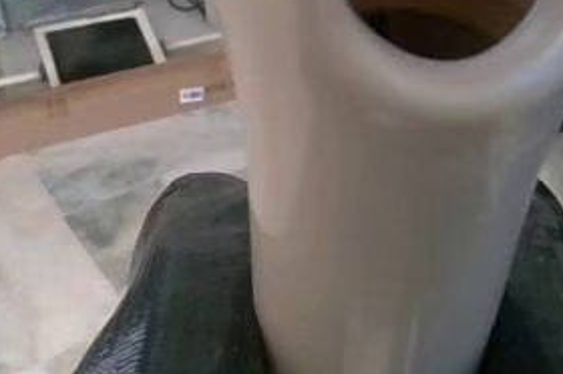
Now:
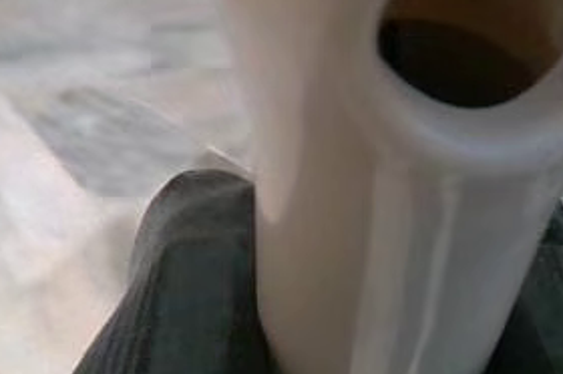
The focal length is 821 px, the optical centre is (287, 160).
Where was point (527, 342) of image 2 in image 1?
on the gripper
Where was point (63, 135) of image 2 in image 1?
hidden
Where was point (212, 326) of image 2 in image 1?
on the gripper
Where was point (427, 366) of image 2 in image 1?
on the gripper
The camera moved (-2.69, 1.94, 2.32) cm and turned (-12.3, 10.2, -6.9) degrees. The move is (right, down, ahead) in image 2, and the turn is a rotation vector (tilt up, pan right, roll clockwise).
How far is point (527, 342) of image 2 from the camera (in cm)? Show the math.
Same point in image 1: it moves with the camera, so can't triangulate
Depth by eye ≈ 6.9 cm
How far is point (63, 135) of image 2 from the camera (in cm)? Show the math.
Same point in image 1: hidden, so can't triangulate
Depth by eye ≈ 107.3 cm
